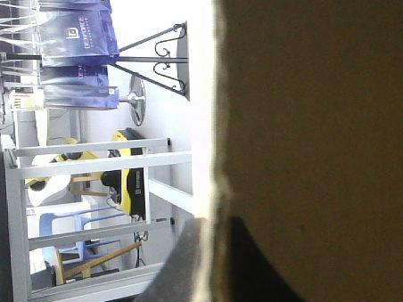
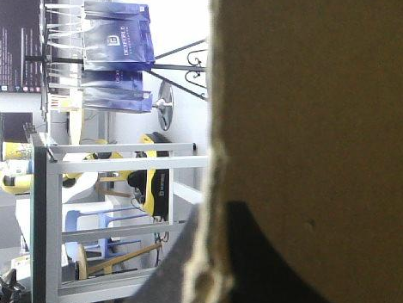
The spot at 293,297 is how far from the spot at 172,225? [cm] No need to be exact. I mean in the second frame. ~347 centimetres
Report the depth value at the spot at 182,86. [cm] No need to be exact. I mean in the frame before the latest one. ~288 centimetres
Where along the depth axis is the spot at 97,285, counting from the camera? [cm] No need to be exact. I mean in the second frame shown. ~211 centimetres
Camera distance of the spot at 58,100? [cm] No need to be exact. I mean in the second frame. ~348 centimetres
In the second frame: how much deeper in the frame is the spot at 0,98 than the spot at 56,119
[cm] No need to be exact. ~81 centimetres
